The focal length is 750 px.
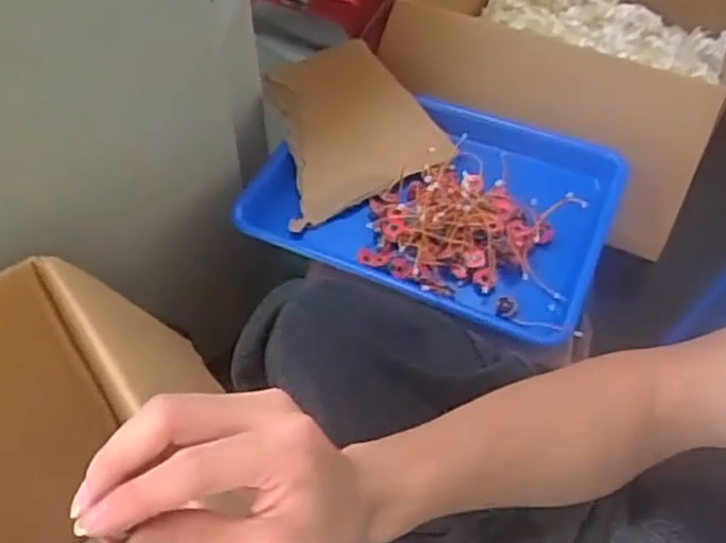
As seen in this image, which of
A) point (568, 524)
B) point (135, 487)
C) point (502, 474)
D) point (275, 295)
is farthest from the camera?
point (275, 295)

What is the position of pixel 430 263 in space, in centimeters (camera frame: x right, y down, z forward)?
(6.3, -0.7, 70.4)

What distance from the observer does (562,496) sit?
436 millimetres

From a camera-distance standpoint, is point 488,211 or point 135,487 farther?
point 488,211

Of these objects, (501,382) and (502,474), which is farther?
(501,382)

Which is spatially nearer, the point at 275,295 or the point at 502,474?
the point at 502,474

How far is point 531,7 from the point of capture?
129.1cm

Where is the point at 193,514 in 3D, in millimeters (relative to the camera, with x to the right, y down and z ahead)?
(-67, 97, 299)

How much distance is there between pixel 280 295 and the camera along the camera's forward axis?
565mm

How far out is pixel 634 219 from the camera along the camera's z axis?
32.48 inches

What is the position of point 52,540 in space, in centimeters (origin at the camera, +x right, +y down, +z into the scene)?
(-34.8, 30.2, 84.1)

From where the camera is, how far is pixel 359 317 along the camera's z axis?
486mm

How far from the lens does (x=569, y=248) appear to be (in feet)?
2.342

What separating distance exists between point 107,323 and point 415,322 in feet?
0.875

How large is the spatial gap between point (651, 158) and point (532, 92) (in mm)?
147

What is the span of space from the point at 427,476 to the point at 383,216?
39.0cm

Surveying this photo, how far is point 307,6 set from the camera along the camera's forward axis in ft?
4.664

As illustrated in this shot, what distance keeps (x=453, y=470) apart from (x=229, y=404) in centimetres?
13.3

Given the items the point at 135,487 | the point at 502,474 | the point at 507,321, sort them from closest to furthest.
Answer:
the point at 135,487 < the point at 502,474 < the point at 507,321

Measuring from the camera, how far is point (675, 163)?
806mm

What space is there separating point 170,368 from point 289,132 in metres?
0.275

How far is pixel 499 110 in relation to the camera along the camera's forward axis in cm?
80.8

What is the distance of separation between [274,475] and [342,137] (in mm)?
543
